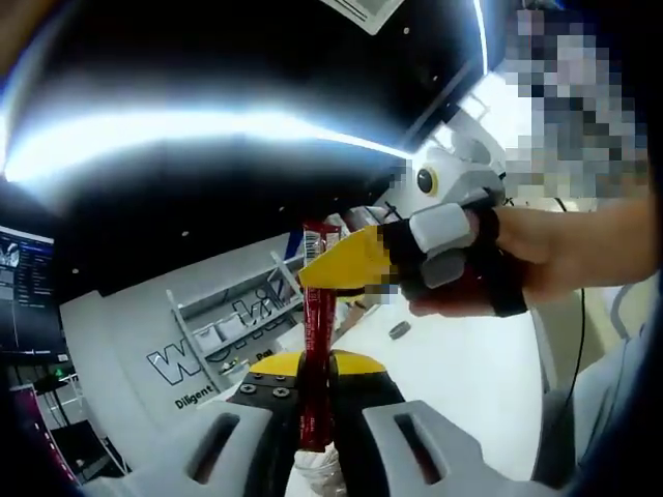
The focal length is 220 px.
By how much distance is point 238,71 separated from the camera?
1240 mm

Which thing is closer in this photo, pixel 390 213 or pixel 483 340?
pixel 483 340

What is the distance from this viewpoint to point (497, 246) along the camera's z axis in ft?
0.384

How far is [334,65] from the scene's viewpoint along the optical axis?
66.65 inches

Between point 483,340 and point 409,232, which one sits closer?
point 409,232

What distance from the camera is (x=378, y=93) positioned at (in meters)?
2.460

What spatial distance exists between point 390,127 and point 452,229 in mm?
4212

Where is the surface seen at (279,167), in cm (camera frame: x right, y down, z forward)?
(-57.9, -108.4, 265.0)

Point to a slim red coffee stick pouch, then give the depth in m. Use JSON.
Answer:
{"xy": [315, 342], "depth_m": 0.111}

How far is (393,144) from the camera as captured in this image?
4.057 m

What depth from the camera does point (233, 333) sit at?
210.5cm

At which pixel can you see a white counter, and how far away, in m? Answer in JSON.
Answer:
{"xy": [465, 362], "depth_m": 0.285}

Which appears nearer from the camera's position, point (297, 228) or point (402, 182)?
point (297, 228)

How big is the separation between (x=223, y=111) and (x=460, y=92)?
497.6 cm

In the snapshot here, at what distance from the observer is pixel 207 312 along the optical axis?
8.280 ft

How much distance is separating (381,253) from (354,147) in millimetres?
3711

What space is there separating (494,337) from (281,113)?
7.928 ft

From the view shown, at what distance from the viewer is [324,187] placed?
3.873 meters

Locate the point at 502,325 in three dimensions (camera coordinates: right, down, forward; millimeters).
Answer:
(326, 136, 280)

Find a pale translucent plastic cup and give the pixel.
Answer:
[317, 473]
